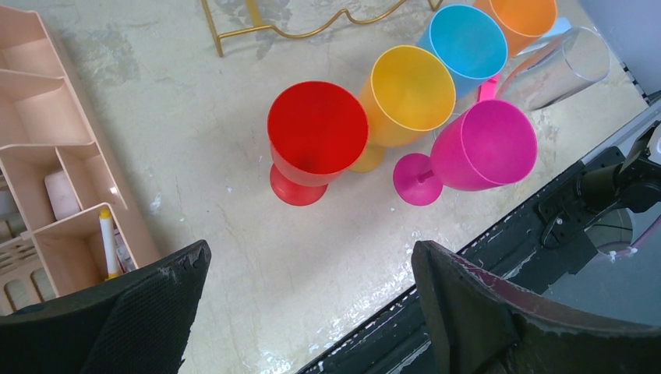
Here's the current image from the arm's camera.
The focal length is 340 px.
Is the gripper's left side, from the camera's view, the side facing the blue cup @ (464, 39)?
A: yes
B: no
B
Pulling a string tight with the red cup @ (317, 117) as the anchor and the blue cup @ (464, 39) as the far end, which way does it stretch in the image, left or right?
A: left
B: right
B
